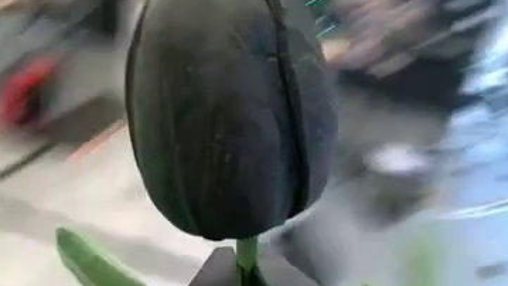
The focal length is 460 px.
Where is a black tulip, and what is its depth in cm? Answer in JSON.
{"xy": [232, 105], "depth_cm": 7.9}
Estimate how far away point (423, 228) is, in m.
2.969
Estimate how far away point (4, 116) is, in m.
2.863
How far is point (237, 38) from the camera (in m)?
0.079
